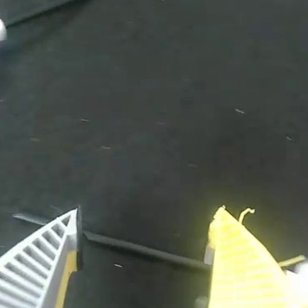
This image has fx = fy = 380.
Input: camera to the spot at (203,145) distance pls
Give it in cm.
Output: about 21.7 centimetres
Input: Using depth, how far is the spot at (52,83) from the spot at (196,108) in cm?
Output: about 8.4 centimetres
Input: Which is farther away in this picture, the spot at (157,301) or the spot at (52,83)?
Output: the spot at (52,83)
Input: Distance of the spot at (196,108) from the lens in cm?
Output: about 22.5 centimetres
